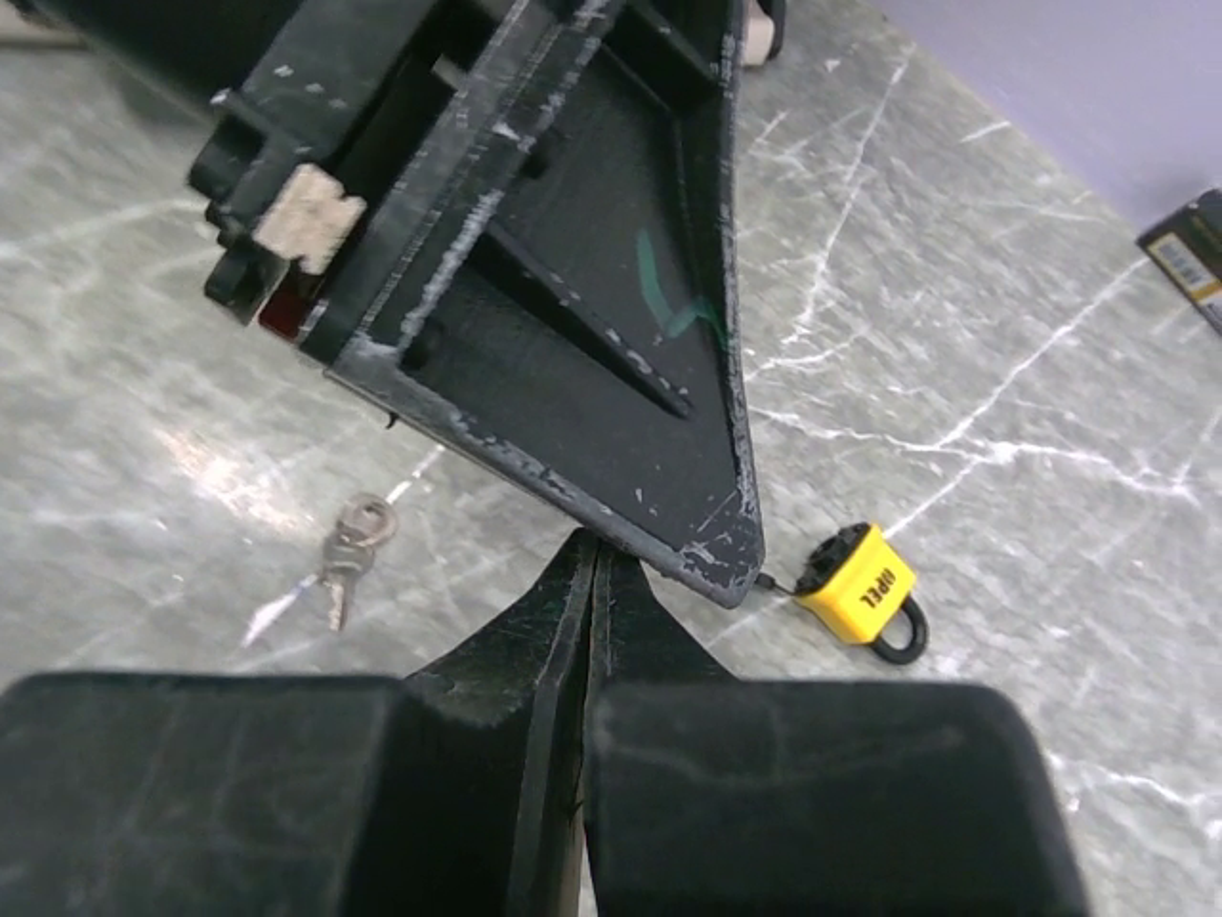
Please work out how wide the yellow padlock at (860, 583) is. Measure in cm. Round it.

About 5cm.

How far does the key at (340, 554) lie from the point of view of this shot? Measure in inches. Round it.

About 12in.

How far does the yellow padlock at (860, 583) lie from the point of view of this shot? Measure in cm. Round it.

About 34cm.

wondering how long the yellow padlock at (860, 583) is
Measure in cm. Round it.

About 7cm.

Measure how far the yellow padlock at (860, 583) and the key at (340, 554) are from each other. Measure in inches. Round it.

About 9in.

